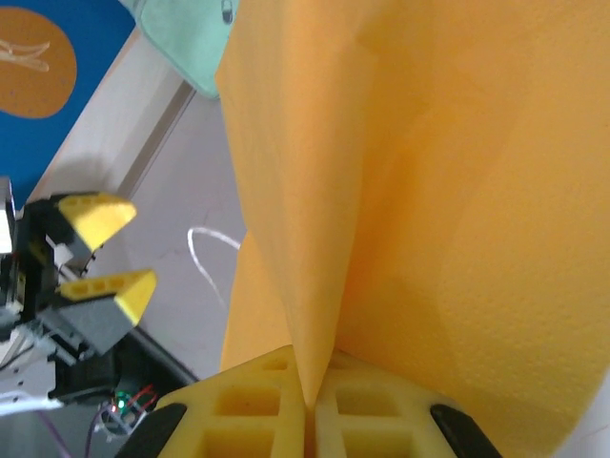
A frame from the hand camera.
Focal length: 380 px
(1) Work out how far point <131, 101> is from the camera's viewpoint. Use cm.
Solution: I'd estimate 75.3 cm.
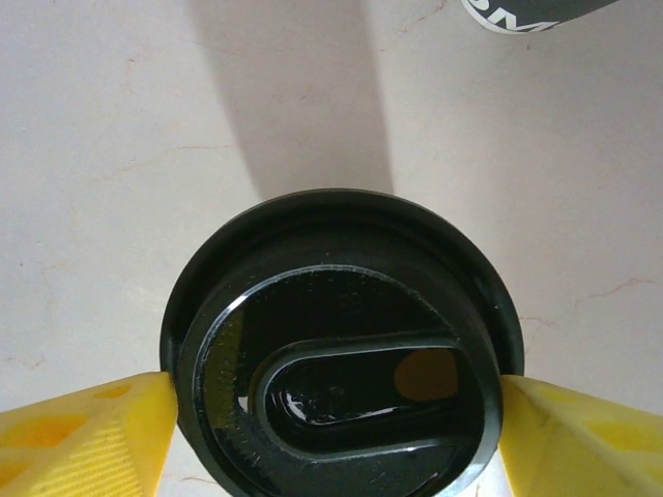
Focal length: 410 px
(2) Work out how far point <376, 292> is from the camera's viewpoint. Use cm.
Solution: I'd estimate 8.4 cm.
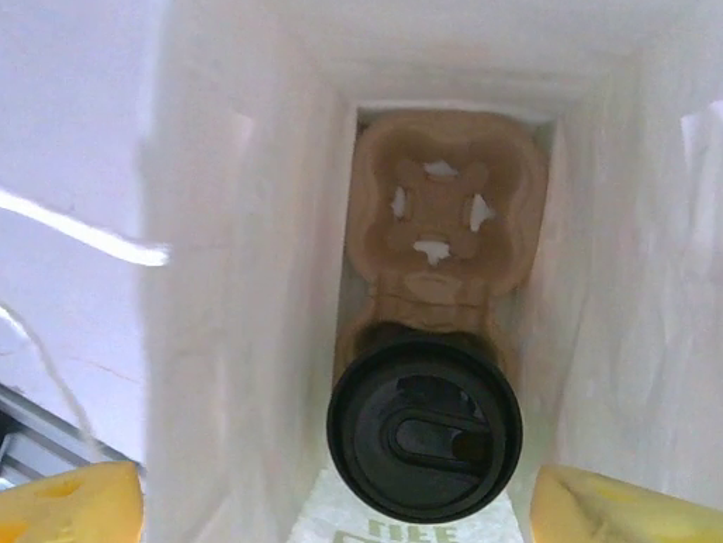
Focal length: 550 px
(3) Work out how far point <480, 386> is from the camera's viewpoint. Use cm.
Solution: I'd estimate 24.0 cm.
